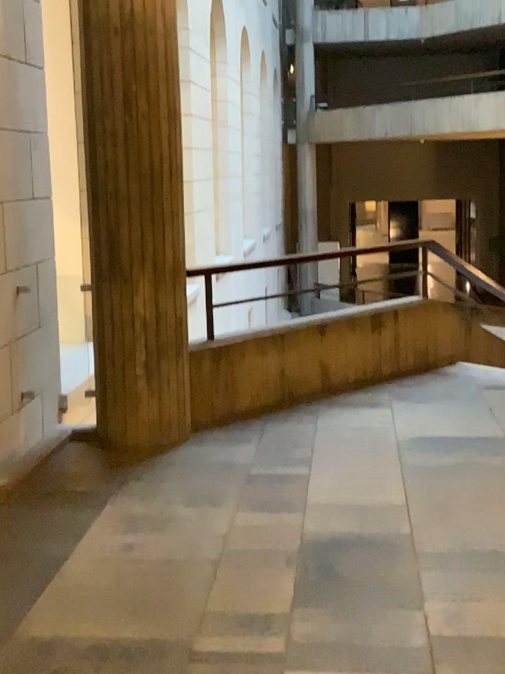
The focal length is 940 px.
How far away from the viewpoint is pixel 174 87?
16.1 feet

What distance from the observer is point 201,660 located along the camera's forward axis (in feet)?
9.92

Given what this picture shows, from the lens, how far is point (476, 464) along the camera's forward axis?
4713mm

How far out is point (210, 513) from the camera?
4.20 m

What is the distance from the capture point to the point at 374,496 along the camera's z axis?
4.35 m

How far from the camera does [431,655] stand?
300 centimetres

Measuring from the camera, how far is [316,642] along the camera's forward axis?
3.11 meters

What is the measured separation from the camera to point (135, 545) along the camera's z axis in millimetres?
3880

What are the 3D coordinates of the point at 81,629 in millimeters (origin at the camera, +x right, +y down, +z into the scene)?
(-566, 964, 3224)

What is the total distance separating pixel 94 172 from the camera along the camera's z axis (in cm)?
493
